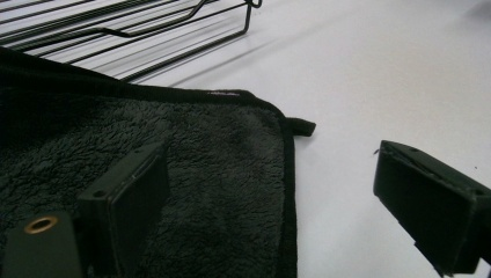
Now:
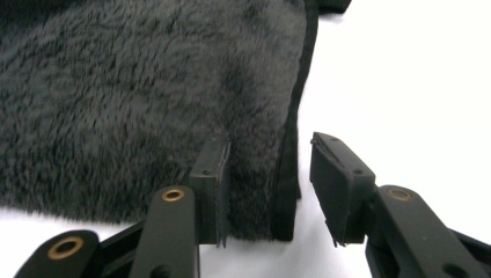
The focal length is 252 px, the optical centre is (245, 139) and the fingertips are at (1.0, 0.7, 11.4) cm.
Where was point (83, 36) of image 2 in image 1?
[79, 161]
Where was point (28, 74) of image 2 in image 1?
[15, 204]
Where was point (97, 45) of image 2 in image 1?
[91, 170]
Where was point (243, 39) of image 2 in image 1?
[231, 163]
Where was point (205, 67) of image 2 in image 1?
[196, 191]
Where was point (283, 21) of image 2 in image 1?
[264, 147]
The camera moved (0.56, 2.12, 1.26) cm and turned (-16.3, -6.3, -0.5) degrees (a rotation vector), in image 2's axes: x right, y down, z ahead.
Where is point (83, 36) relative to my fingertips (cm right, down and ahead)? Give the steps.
Match in image 1: (79, 161)
Lens distortion: small
With the camera's turn undone = (79, 161) rotated by (16.3, 6.3, 0.5) degrees = (114, 88)
Shift in y = 88 - 36 = 52 px
Pixels from centre = 88 - 139 = -51 px
Depth = (focal length * move down - pixels from centre * move ahead) / shift = (252 * 2.12 - (-51) * 1.26) / 52 = (534.24 - (-64.26)) / 52 = 598.5 / 52 = 11.5 cm
Right of the camera = (x - centre x) * depth / focal length = (83 - 245) * 11.5 / 252 = -7.4 cm
Down from the camera = (y - centre y) * depth / focal length = (36 - 139) * 11.5 / 252 = -4.7 cm
Offset = (right, down, depth) - fingertips = (-7.4, -4.7, 11.5) - (1.0, 0.7, 11.4) = (-8.4, -5.4, 0.1) cm
Is that point where the fingertips would close? no
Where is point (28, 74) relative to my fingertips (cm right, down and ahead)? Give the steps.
Match in image 1: (15, 204)
Lens distortion: small
With the camera's turn undone = (15, 204) rotated by (16.3, 6.3, 0.5) degrees = (67, 127)
Shift in y = 127 - 74 = 53 px
Pixels from centre = 127 - 139 = -12 px
Depth = (focal length * move down - pixels from centre * move ahead) / shift = (252 * 2.12 - (-12) * 1.26) / 53 = (534.24 - (-15.12)) / 53 = 549.36 / 53 = 10.4 cm
Right of the camera = (x - centre x) * depth / focal length = (28 - 245) * 10.4 / 252 = -9.0 cm
Down from the camera = (y - centre y) * depth / focal length = (74 - 139) * 10.4 / 252 = -2.7 cm
Offset = (right, down, depth) - fingertips = (-9.0, -2.7, 10.4) - (1.0, 0.7, 11.4) = (-10.0, -3.4, -1.0) cm
Is that point where the fingertips would close? no
